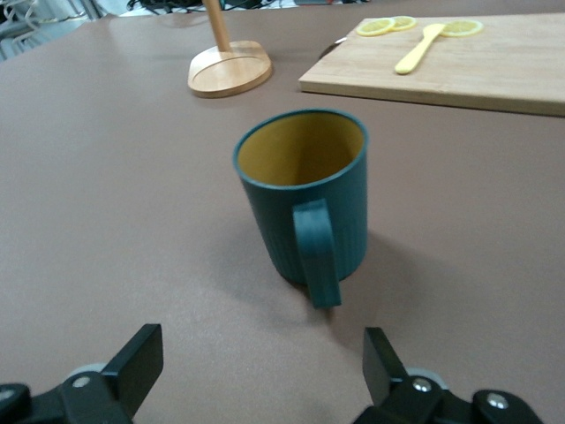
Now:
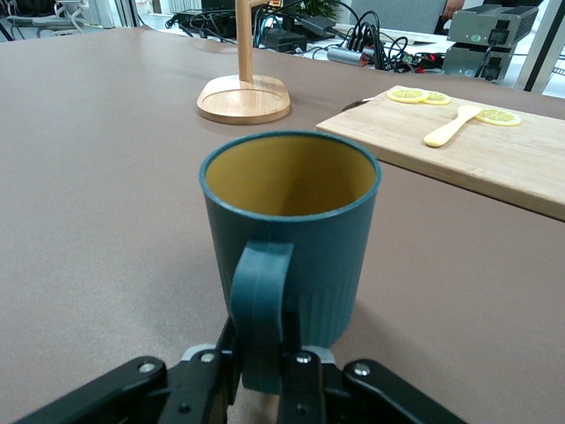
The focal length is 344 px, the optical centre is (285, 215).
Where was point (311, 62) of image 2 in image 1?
[280, 12]
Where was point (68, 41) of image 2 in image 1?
[44, 51]
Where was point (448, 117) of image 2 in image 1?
[416, 40]
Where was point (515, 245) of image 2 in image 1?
[479, 143]
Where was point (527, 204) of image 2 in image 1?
[489, 106]
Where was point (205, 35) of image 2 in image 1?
[170, 9]
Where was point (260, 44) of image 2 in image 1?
[227, 4]
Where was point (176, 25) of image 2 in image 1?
[138, 5]
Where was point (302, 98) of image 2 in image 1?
[280, 55]
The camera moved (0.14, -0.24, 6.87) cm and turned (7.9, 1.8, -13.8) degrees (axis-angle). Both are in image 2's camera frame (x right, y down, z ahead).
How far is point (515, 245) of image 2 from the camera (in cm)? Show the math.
In image 1: (479, 143)
Lens distortion: small
With the camera's turn undone = (479, 143) rotated by (-7.9, -1.8, 13.8) degrees = (469, 237)
Parallax in x = 469 - 515 = -46 px
Pixels from centre = 469 - 285 = 184 px
Depth = (focal length * move right - pixels from centre * move ahead) / parallax = (344 * 0.14 - 184 * 6.87) / (-46) = (48.16 - 1264.08) / (-46) = -1215.92 / (-46) = 26.4 cm
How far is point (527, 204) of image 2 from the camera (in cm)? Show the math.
In image 1: (489, 106)
Lens distortion: small
With the camera's turn undone = (489, 106) rotated by (-7.9, -1.8, 13.8) degrees = (484, 205)
Parallax in x = 484 - 527 = -43 px
Pixels from centre = 484 - 285 = 199 px
Depth = (focal length * move right - pixels from centre * move ahead) / parallax = (344 * 0.14 - 199 * 6.87) / (-43) = (48.16 - 1367.13) / (-43) = -1318.97 / (-43) = 30.7 cm
